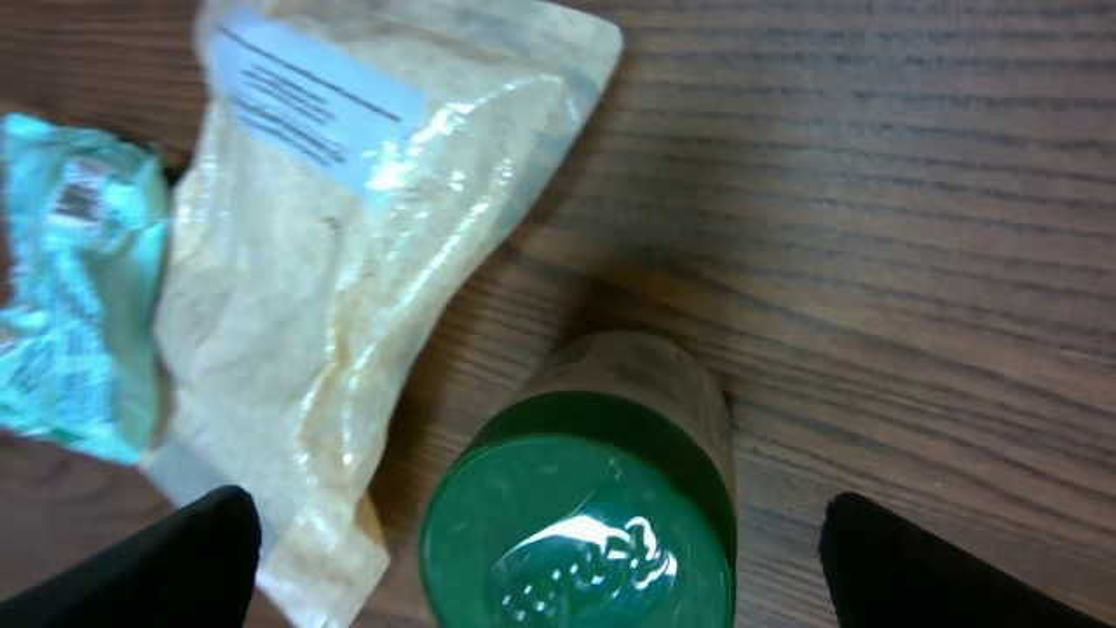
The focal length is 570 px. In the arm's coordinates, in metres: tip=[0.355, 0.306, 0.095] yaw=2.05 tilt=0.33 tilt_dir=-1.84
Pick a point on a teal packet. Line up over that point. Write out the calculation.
Teal packet: at (82, 201)
Where the gripper would land: (566, 487)
Offset right in the picture: about -0.192 m
Offset up in the picture: about 0.050 m
Picture right, in the arm's axes = (cos(yaw), sin(yaw)) = (cos(2.05), sin(2.05)) = (-0.461, 0.887)
Picture up, in the arm's axes = (-sin(yaw), cos(yaw)) = (-0.887, -0.461)
Move = offset right * picture right + offset up * picture up = -0.192 * (-0.461, 0.887) + 0.050 * (-0.887, -0.461) = (0.044, -0.193) m
Goal = tip + move = (0.355, 0.306) + (0.044, -0.193) = (0.399, 0.113) m
Length of the move = sqrt(0.044^2 + (-0.193)^2) = 0.198 m
Lined up to begin with (within 0.02 m)? 0.198 >= 0.02, so no
